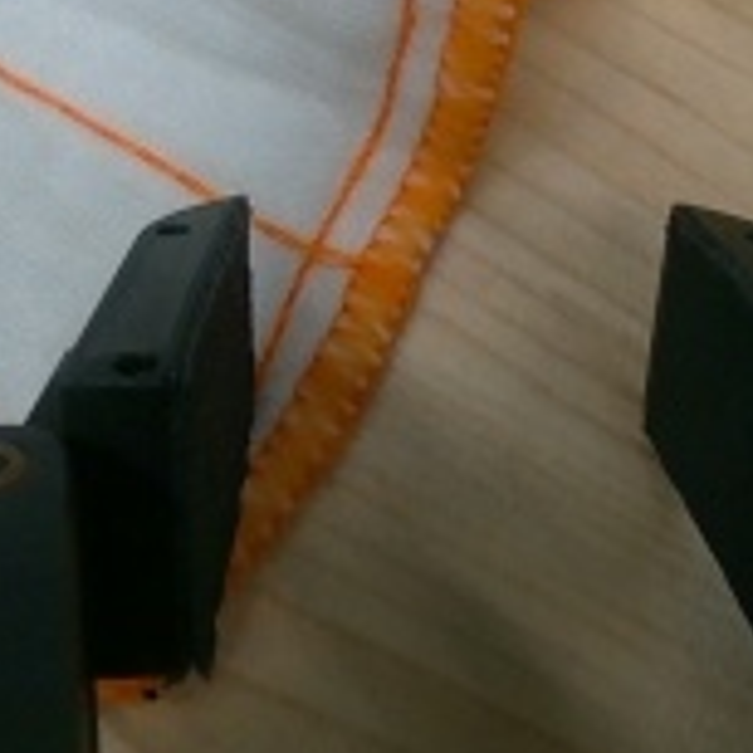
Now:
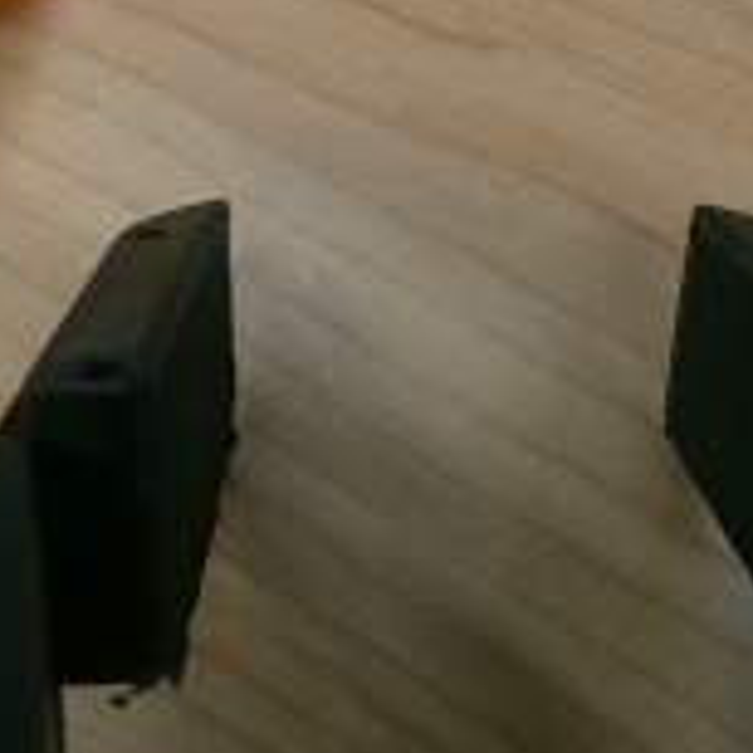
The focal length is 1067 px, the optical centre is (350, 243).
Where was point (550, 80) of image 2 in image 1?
out of view
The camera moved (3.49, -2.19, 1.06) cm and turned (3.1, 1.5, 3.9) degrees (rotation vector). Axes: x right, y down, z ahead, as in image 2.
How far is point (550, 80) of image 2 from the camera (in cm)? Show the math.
In image 1: out of view, so can't triangulate
Depth ≈ 13.3 cm
